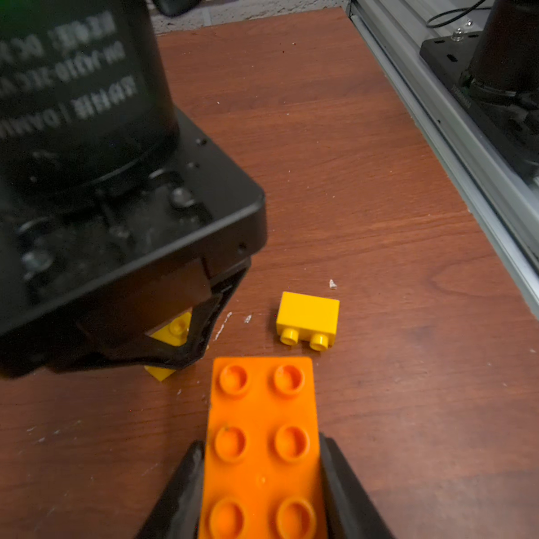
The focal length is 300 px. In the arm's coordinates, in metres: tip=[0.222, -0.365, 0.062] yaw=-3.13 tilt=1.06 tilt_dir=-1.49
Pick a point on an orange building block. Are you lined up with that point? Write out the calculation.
Orange building block: pixel (259, 401)
Spot straight below the gripper: (264, 448)
Offset right in the image ≈ 0.001 m
Offset up in the image ≈ 0.010 m
Image right, in the arm's axes = (cos(yaw), sin(yaw)) = (cos(-3.13), sin(-3.13)) = (-1.000, -0.012)
Image up, in the arm's axes = (-sin(yaw), cos(yaw)) = (0.012, -1.000)
Move = offset right × image right + offset up × image up = 0.001 × (-1.000, -0.012) + 0.010 × (0.012, -1.000) = (-0.001, -0.010) m
New position = tip + move = (0.222, -0.365) + (-0.001, -0.010) = (0.221, -0.375) m
Distance to move = √((-0.001)² + (-0.010)²) = 0.010 m
Lined up (within 0.02 m)? 0.010 < 0.02, so yes
